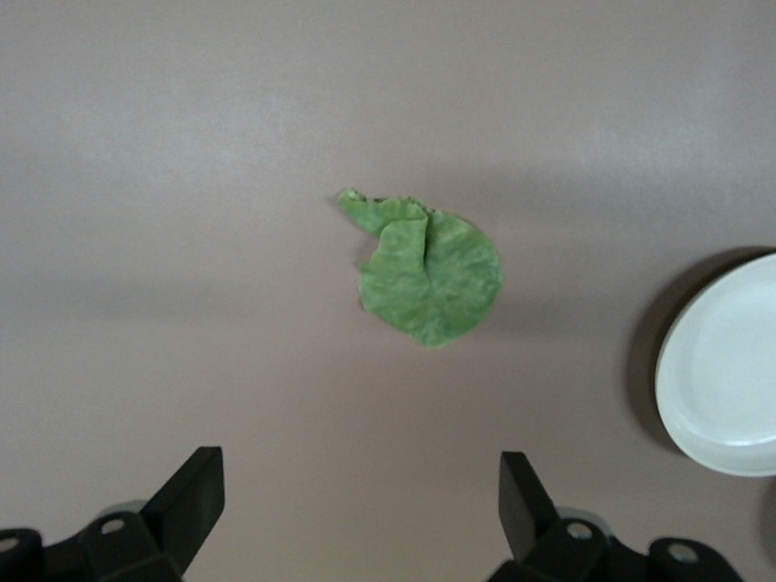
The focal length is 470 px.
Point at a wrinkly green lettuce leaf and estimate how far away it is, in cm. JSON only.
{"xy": [432, 278], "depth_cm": 37.3}
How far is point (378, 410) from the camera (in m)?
0.408
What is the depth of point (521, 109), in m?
0.345
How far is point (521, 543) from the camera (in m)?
0.122
